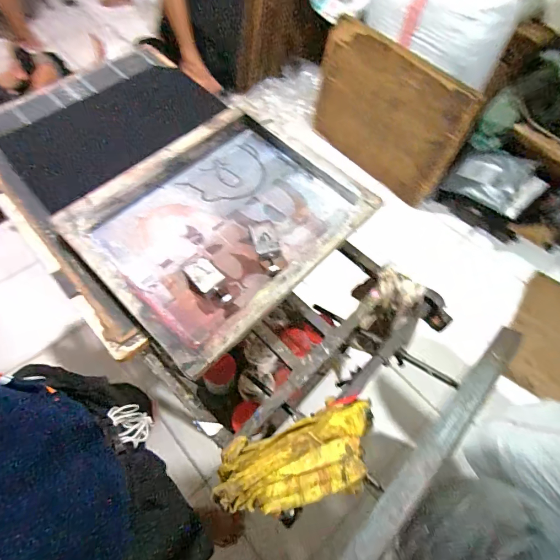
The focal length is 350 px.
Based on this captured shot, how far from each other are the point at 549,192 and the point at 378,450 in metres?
1.356

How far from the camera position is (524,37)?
166.0 centimetres

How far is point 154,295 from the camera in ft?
2.386

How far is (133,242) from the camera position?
78.8 centimetres

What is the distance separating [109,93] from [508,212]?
170.9 centimetres

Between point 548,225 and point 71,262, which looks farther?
point 548,225

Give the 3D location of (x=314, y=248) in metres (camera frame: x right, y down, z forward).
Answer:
(0.074, -0.067, 0.759)

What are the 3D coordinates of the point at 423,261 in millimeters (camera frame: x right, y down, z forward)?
(804, -103, 1969)

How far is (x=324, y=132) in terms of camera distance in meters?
2.023

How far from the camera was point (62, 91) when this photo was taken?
1.014 m

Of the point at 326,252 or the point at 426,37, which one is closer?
the point at 326,252

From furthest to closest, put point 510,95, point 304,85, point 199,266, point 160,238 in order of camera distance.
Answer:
point 304,85 > point 510,95 > point 160,238 > point 199,266

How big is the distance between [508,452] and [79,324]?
1.623 m

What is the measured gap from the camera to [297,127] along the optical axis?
2179 mm

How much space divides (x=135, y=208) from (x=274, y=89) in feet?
5.792

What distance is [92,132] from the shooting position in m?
1.044

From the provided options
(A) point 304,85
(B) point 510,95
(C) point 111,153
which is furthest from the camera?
(A) point 304,85

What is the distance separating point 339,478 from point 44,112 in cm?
116.3

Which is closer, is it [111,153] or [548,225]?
[111,153]

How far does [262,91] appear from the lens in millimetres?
2180

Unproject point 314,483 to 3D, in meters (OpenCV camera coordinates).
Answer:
(0.053, 0.313, 0.541)

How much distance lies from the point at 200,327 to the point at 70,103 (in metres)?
0.793

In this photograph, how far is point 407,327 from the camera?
2.339 feet
